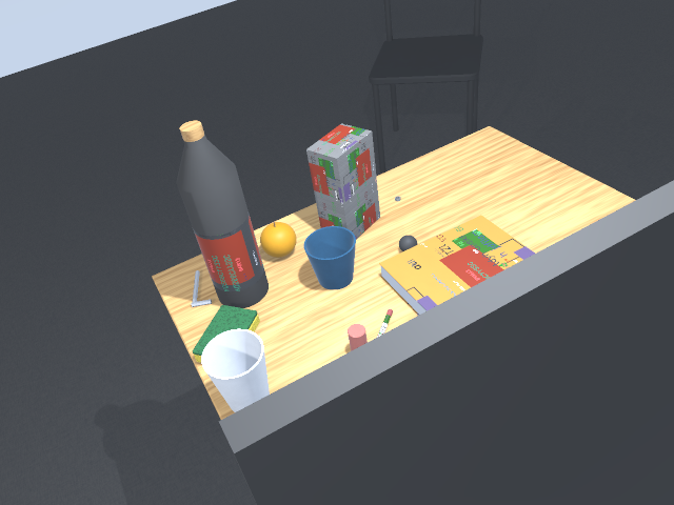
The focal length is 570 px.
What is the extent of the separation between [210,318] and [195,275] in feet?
0.367

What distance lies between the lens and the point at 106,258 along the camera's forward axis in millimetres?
2427

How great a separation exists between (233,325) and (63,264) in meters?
1.878

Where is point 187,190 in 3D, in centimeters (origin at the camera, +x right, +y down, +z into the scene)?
(-20.7, -8.6, 78.5)

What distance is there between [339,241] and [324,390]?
0.677m

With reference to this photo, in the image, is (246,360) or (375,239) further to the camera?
(375,239)

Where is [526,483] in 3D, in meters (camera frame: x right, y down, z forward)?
(0.148, 0.181, 0.460)

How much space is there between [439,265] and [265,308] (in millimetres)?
284

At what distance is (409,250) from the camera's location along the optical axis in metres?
0.942

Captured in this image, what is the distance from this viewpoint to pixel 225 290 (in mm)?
906

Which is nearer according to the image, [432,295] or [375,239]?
[432,295]

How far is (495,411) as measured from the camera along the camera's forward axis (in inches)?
14.39

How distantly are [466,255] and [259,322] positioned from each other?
0.342 meters

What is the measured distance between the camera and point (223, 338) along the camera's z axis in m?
0.761

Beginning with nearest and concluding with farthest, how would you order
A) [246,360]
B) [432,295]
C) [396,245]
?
[246,360]
[432,295]
[396,245]

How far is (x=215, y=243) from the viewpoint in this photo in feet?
2.755

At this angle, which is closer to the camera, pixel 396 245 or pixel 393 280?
pixel 393 280

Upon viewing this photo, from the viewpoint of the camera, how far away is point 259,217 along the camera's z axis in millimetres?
2512

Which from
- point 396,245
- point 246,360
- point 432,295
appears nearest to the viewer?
point 246,360

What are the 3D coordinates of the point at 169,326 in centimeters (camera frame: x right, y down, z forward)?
(-61.5, 27.2, 206.3)

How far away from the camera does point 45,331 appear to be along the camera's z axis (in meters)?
2.122

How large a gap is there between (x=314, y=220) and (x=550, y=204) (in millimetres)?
420

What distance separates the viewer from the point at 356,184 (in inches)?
38.12
